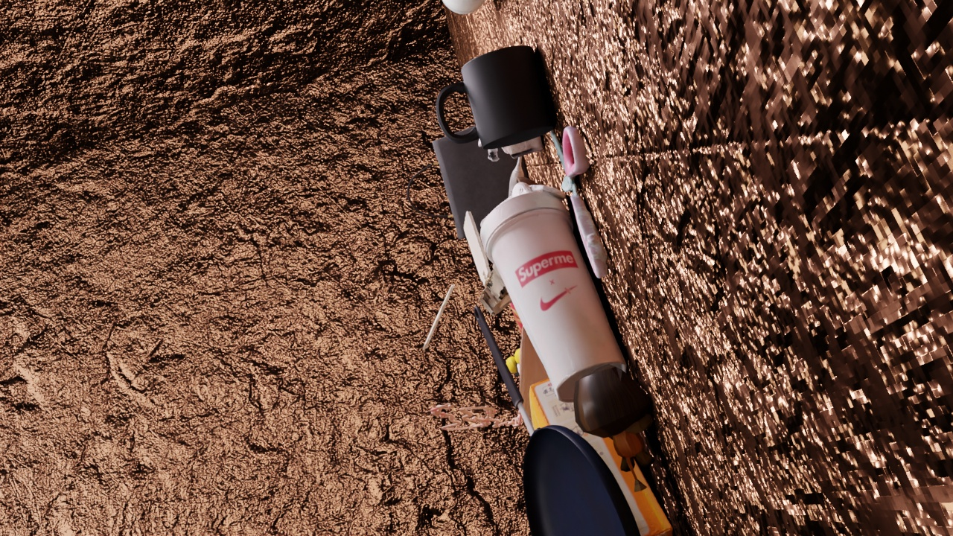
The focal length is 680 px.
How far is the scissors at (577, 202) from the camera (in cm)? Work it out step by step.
Edges: (565, 127), (598, 278)
Real size parallel to the image plane ~ 13.3 cm
Apparent size = sqrt((598 - 565)**2 + (278 - 127)**2) = 155 px
Distance = focal length * real size / apparent size = 680 * 13.3 / 155 = 58.3 cm
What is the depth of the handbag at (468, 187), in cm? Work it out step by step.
Edges: (462, 142), (462, 238)
Real size parallel to the image plane ~ 15.8 cm
Apparent size = 238 - 142 = 96 px
Distance = focal length * real size / apparent size = 680 * 15.8 / 96 = 111.9 cm
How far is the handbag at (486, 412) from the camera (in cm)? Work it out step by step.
Edges: (479, 311), (479, 427)
Real size parallel to the image plane ~ 14.6 cm
Apparent size = 427 - 311 = 116 px
Distance = focal length * real size / apparent size = 680 * 14.6 / 116 = 85.6 cm
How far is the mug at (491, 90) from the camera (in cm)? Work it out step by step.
Edges: (437, 118), (549, 84)
Real size parallel to the image plane ~ 11.2 cm
Apparent size = sqrt((549 - 437)**2 + (118 - 84)**2) = 117 px
Distance = focal length * real size / apparent size = 680 * 11.2 / 117 = 65.1 cm
